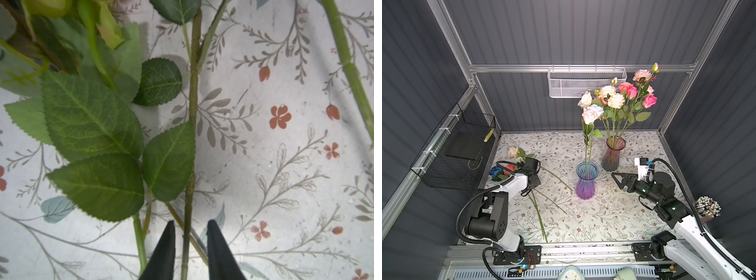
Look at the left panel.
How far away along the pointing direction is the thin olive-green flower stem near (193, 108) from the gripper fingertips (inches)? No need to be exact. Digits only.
2
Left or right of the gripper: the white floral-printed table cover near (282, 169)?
right
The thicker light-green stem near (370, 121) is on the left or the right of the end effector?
right
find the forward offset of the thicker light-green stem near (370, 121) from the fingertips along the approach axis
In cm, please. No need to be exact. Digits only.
4
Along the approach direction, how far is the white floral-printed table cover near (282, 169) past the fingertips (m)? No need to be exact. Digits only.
0.03
